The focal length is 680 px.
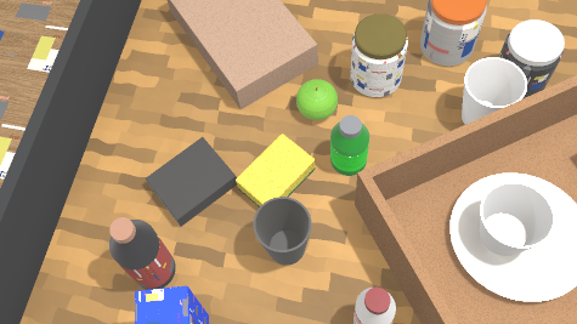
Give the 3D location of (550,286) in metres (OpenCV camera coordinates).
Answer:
(0.342, 0.162, 0.947)

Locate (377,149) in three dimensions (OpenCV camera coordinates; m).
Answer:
(0.134, -0.020, 1.059)

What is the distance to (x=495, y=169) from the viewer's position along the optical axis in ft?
3.390

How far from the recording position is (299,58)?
3.533 ft

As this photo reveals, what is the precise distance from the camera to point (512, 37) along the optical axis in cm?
99.1

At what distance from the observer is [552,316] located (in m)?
0.945

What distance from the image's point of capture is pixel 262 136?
107.8 centimetres

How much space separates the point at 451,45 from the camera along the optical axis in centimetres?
105.4

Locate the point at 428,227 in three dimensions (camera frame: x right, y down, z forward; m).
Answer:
(0.197, 0.092, 1.001)

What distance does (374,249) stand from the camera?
995mm

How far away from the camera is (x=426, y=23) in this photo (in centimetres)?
105.6

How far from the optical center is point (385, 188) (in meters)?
0.976
